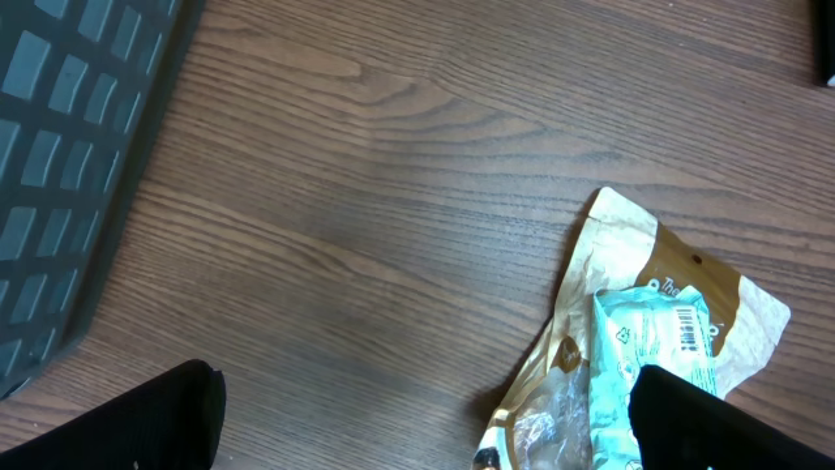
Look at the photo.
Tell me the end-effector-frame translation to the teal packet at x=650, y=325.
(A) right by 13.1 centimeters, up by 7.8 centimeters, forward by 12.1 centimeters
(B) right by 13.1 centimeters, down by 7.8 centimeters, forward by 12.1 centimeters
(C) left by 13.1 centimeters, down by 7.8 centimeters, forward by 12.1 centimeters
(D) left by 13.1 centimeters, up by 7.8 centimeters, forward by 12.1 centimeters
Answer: (B)
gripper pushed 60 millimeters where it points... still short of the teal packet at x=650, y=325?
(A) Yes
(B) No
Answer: (A)
